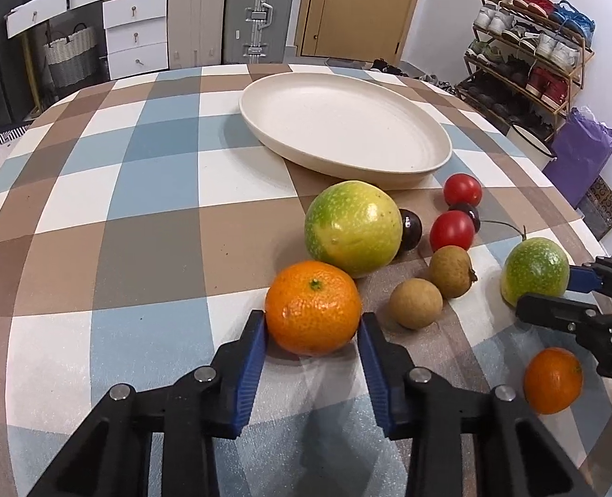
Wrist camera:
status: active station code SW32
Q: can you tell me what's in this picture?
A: a robot gripper is at an orange citrus fruit on a checkered tablecloth, with other small fruits, a second gripper and an empty plate around it.
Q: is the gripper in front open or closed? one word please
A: closed
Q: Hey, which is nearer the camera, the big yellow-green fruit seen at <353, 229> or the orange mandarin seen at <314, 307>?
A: The orange mandarin
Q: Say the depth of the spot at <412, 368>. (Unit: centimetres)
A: Approximately 8.3 cm
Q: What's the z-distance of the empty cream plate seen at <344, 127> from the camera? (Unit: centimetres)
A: Approximately 32.9 cm
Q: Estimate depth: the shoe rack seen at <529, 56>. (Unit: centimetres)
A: Approximately 117.3 cm
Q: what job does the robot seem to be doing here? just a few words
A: picking up fruit
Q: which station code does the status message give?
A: station code SW32
